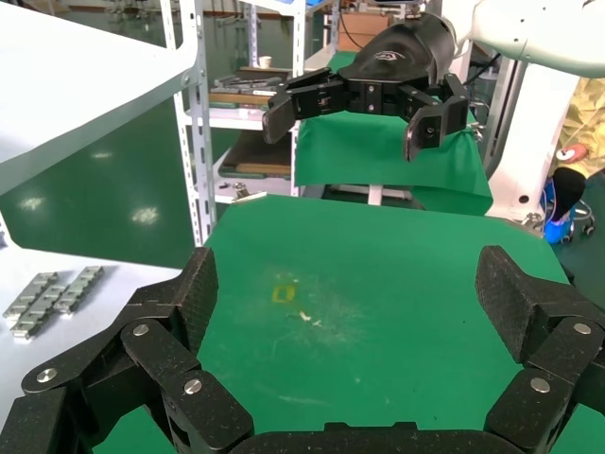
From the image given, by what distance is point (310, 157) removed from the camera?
1.281 m

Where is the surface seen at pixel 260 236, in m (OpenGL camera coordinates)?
(-0.069, -0.017, -0.685)

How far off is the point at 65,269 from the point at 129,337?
2.507 ft

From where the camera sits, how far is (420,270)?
0.624 meters

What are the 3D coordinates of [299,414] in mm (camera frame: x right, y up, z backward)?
(-3, -193, -420)

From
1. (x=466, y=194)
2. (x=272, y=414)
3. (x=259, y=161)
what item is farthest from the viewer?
(x=259, y=161)

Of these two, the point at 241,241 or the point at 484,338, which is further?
the point at 241,241

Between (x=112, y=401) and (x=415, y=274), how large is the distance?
0.558m

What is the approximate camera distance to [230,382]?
45.1 cm

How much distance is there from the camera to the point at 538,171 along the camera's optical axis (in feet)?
5.473

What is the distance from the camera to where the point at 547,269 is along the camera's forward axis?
0.635 metres

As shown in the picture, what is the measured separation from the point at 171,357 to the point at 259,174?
5.118ft

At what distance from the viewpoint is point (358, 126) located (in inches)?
49.08

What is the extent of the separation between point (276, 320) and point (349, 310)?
9.8 centimetres

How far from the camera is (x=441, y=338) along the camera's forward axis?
1.679ft

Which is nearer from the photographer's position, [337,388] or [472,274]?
[337,388]

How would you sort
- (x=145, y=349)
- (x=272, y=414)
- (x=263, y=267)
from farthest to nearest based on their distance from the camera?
(x=263, y=267) → (x=272, y=414) → (x=145, y=349)

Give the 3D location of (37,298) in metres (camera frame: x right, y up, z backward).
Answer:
(-0.437, -0.118, -0.687)

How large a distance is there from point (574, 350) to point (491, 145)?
69.19 inches

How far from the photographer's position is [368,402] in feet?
1.420

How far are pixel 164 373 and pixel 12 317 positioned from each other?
703 millimetres

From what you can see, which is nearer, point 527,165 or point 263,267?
point 263,267

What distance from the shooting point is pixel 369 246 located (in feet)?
2.210
